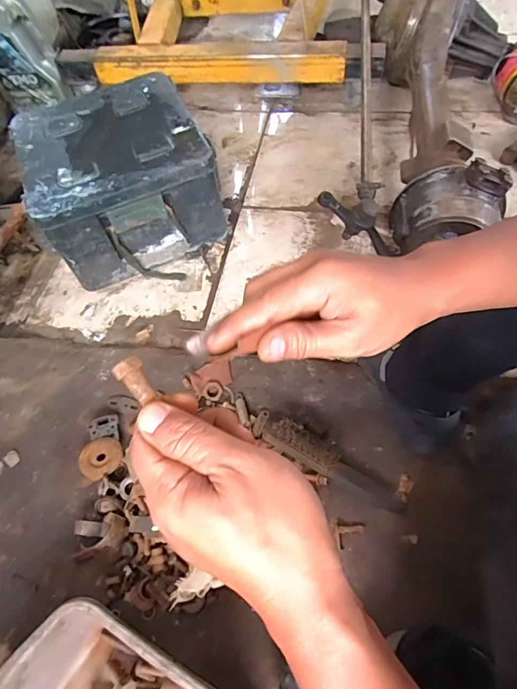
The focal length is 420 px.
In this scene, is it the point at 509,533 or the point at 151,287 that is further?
the point at 151,287

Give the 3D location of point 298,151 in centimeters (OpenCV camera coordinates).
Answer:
(10.5, -51.2, 111.6)

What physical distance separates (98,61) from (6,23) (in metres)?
0.211

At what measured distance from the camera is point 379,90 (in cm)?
113.2

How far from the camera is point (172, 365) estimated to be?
2.591 feet

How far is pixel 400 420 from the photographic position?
692mm

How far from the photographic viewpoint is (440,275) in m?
0.266

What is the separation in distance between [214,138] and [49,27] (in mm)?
670

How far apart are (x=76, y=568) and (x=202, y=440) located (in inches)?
23.30

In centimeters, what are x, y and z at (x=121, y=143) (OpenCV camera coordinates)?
(-27.9, -40.9, 85.7)

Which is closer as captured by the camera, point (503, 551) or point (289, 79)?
point (503, 551)

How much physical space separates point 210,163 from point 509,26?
1.036 m

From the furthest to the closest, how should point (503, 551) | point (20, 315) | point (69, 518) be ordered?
1. point (20, 315)
2. point (69, 518)
3. point (503, 551)

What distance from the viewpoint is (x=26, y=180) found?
0.799 meters

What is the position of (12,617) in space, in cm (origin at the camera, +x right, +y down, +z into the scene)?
(-35.8, 39.7, 62.5)

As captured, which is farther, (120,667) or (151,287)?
(151,287)

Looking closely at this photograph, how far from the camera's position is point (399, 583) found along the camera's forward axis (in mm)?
594

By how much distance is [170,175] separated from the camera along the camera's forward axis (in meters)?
0.788

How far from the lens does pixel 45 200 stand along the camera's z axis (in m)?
0.763

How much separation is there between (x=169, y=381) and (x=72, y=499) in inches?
9.76

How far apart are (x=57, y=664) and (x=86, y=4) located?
68.74 inches

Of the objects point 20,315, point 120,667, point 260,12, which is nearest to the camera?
point 120,667

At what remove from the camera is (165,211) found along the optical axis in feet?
2.808
